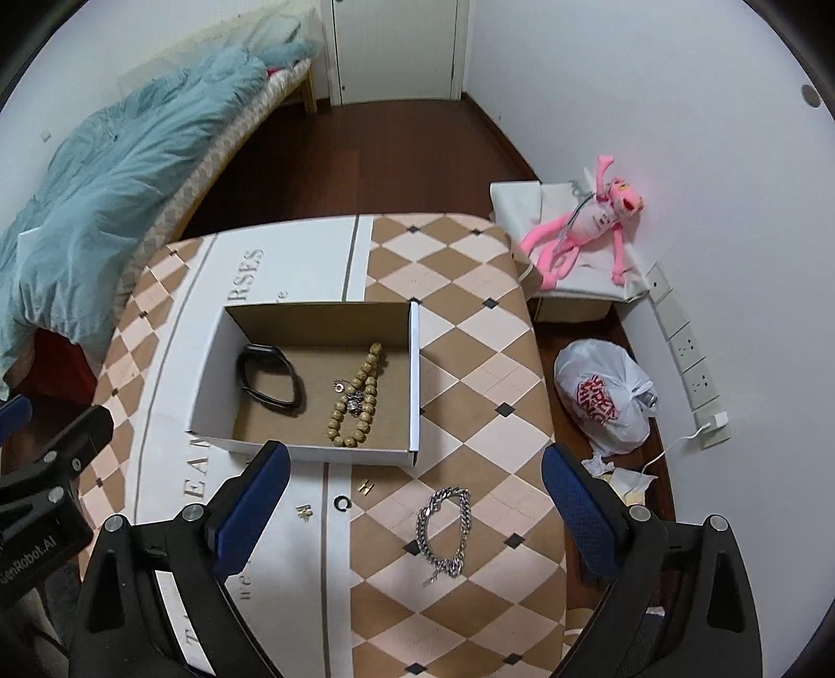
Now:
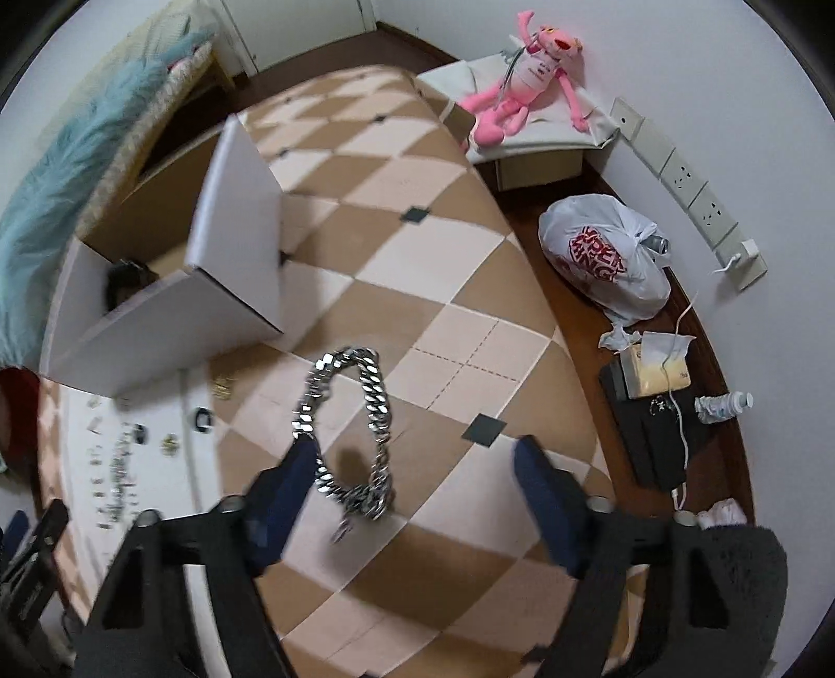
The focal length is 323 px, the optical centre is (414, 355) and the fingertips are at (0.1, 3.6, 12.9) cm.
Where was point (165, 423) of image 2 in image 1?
[304, 496]
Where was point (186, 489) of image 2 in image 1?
[318, 545]
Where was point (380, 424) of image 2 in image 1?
[465, 530]
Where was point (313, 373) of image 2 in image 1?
[434, 497]
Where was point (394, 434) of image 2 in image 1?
[470, 535]
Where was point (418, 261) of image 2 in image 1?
[501, 443]
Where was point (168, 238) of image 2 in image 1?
[307, 340]
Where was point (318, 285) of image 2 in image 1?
[439, 439]
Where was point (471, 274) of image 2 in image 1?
[528, 459]
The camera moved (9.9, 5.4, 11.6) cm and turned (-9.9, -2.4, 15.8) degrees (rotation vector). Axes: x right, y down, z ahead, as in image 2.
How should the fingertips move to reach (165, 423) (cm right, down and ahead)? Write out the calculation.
Match in image 1: (304, 496)
Lens distortion: too large to triangulate
Depth ≈ 15.5 cm
Right of the camera ≈ -15.7 cm
Down from the camera ≈ 4.3 cm
From the fingertips = (right, down, depth) - fingertips = (-15.7, 4.3, 15.5) - (0.1, 3.6, 12.9) = (-15.8, 0.7, 2.6) cm
If I closed now, would that point be between the fingertips? no
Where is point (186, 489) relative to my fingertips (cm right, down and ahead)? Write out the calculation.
Match in image 1: (318, 545)
Lens distortion: too large to triangulate
Depth ≈ 14.1 cm
Right of the camera ≈ -13.4 cm
Down from the camera ≈ 7.8 cm
From the fingertips = (right, down, depth) - fingertips = (-13.4, 7.8, 14.1) - (0.1, 3.6, 12.9) = (-13.5, 4.2, 1.2) cm
If I closed now, would that point be between the fingertips? no
